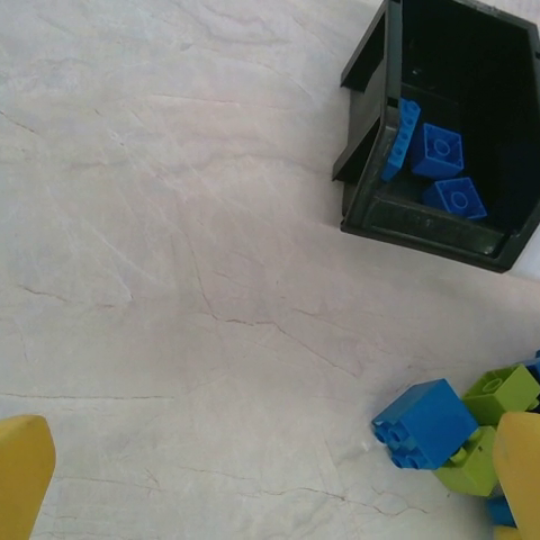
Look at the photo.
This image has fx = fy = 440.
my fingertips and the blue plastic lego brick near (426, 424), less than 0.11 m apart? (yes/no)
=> No
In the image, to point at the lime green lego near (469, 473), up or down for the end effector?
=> Down
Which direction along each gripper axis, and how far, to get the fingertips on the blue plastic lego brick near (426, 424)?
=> Right by 0.083 m, down by 0.103 m, forward by 0.106 m
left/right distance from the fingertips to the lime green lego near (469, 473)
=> Right by 0.105 m
